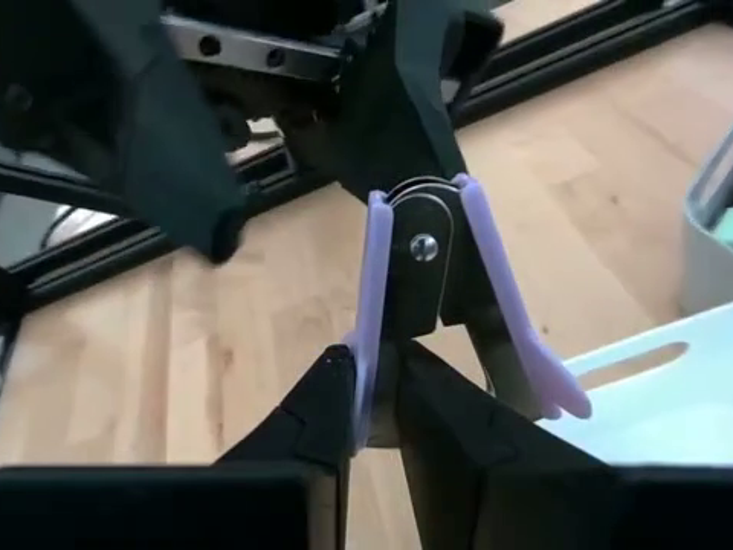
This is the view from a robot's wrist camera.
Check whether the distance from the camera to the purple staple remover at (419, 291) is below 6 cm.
No
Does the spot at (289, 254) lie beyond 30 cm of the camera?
Yes
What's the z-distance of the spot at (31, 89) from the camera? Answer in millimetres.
103 mm
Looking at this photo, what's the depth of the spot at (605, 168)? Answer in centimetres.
39.1 cm
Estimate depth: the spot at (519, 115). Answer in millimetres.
461 mm
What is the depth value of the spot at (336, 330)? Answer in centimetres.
36.6 cm
